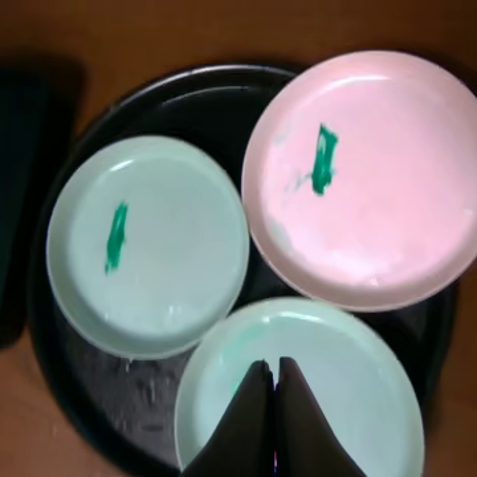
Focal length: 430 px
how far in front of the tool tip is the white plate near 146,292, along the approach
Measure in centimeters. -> Roughly 24.4 centimeters ahead of the tips.
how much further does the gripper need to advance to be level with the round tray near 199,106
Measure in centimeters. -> Approximately 31.1 centimeters.
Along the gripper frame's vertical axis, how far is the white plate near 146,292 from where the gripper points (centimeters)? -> Move the gripper 12.6 centimeters down.
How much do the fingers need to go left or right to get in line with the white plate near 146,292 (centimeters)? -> My estimate is 10.4 centimeters to the left.
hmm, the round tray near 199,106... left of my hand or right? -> The answer is left.
